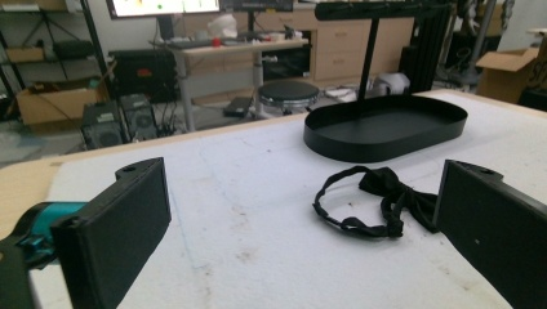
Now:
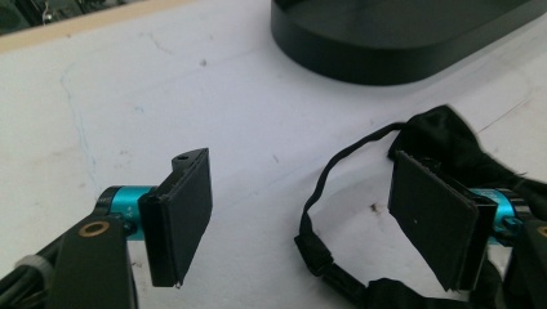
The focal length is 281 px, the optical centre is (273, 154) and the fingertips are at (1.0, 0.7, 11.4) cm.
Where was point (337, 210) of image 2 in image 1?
[332, 203]
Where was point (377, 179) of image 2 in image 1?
[353, 195]
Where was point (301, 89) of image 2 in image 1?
[318, 162]
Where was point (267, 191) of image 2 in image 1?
[300, 195]
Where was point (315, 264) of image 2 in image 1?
[322, 213]
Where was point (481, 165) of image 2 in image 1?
[397, 186]
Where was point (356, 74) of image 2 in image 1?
[347, 156]
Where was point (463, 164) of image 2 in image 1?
[389, 186]
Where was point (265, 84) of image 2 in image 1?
[300, 160]
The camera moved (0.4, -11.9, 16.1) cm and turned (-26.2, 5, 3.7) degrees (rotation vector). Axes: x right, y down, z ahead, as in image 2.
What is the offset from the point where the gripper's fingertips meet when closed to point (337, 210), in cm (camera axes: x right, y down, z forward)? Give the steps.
Same point in image 1: (332, 203)
Lens distortion: small
Without the rotation = (332, 203) rotated by (26.2, -5, -3.7) degrees = (307, 69)
Disparity in y = 69 - 210 = -141 px
Pixels from centre = 69 - 154 = -85 px
Depth = (focal length * move down - pixels from centre * move ahead) / disparity = (281 * (-11.9) - (-85) * 16.1) / (-141) = (-3343.9 - (-1368.5)) / (-141) = -1975.4 / (-141) = 14.0 cm
Right of the camera = (x - centre x) * depth / focal length = (337 - 273) * 14.0 / 281 = 3.2 cm
Down from the camera = (y - centre y) * depth / focal length = (210 - 154) * 14.0 / 281 = 2.8 cm
Offset = (right, down, depth) - fingertips = (3.2, 2.8, 14.0) - (1.0, 0.7, 11.4) = (2.2, 2.1, 2.6) cm
Between the fingers? no
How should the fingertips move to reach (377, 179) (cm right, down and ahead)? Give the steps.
Same point in image 1: (353, 195)
Lens distortion: small
Without the rotation = (353, 195) rotated by (26.2, -5, -3.7) degrees = (328, 59)
Disparity in y = 59 - 179 = -120 px
Pixels from centre = 59 - 154 = -95 px
Depth = (focal length * move down - pixels from centre * move ahead) / disparity = (281 * (-11.9) - (-95) * 16.1) / (-120) = (-3343.9 - (-1529.5)) / (-120) = -1814.4 / (-120) = 15.1 cm
Right of the camera = (x - centre x) * depth / focal length = (377 - 273) * 15.1 / 281 = 5.6 cm
Down from the camera = (y - centre y) * depth / focal length = (179 - 154) * 15.1 / 281 = 1.3 cm
Offset = (right, down, depth) - fingertips = (5.6, 1.3, 15.1) - (1.0, 0.7, 11.4) = (4.6, 0.6, 3.7) cm
Between the fingers? no
